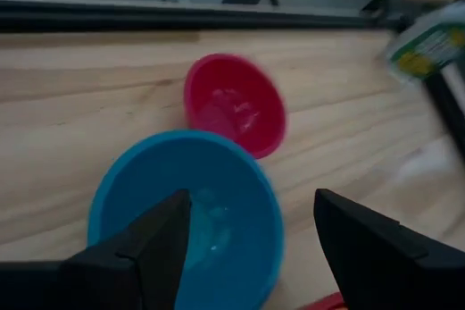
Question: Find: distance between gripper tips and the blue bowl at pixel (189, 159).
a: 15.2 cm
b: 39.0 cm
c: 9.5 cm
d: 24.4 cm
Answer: a: 15.2 cm

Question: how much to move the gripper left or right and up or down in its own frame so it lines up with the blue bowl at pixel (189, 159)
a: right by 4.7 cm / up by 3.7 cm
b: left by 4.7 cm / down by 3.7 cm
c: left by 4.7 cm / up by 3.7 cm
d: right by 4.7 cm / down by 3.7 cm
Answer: b: left by 4.7 cm / down by 3.7 cm

